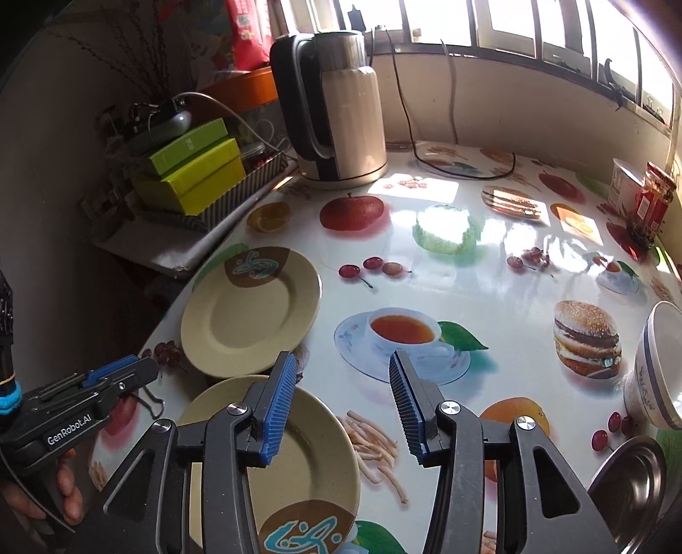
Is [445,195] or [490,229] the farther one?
[445,195]

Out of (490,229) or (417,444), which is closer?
(417,444)

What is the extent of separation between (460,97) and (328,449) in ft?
1.997

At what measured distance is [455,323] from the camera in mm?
199

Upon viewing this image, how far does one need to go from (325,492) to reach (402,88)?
2.124ft

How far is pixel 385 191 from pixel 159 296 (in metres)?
0.741

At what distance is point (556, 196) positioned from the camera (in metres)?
0.292

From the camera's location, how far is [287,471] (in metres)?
0.144

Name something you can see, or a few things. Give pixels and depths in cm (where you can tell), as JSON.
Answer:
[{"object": "beige plate", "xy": [252, 313], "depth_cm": 23.3}, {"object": "blue-striped white bowl", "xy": [659, 362]}, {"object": "counter", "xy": [448, 272], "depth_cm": 23.3}, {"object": "steel bowl", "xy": [631, 490]}]

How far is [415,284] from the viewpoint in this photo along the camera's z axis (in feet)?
0.760

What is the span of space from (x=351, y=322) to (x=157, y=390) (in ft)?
0.683

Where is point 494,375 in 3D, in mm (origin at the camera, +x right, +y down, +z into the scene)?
(114, 64, 164)

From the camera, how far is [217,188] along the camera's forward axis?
1.292ft

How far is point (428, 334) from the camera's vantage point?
0.649 feet

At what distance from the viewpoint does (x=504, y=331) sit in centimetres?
18.4

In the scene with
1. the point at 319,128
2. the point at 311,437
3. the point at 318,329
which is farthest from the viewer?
the point at 319,128

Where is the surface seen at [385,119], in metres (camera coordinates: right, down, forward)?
(0.099, -0.378, 0.485)

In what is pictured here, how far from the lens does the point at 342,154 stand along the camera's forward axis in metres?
0.325
